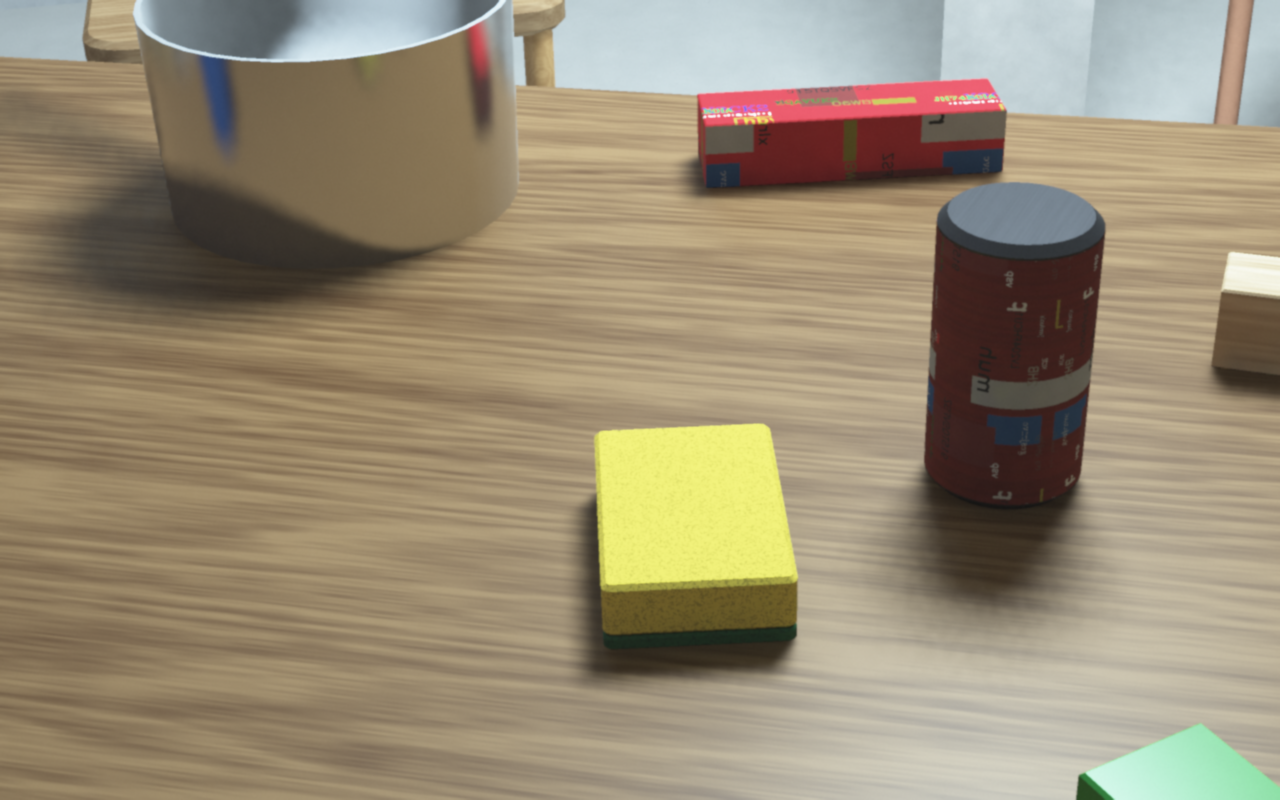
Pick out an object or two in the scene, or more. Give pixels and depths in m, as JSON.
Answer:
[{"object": "can", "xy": [1012, 343], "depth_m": 0.778}]

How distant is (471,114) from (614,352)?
0.17 metres

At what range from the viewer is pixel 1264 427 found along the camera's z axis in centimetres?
87.2

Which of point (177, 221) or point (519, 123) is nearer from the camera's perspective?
point (177, 221)

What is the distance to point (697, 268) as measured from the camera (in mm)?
1020

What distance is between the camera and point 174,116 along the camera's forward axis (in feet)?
3.35

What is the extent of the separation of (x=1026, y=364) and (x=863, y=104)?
0.36 m

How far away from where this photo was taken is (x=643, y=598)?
0.74m

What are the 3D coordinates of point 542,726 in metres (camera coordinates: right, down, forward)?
(-0.035, 0.117, 0.711)

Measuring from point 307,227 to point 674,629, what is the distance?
0.38 meters

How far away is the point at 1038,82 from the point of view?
2393mm

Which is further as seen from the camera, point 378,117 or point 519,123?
point 519,123

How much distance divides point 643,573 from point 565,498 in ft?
0.35

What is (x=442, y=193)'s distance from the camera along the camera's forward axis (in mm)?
1034

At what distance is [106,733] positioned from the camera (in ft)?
2.35

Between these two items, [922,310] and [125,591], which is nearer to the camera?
[125,591]

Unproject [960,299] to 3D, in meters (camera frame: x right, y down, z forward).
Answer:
(0.126, -0.040, 0.781)

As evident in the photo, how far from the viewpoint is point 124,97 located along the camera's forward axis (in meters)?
1.25
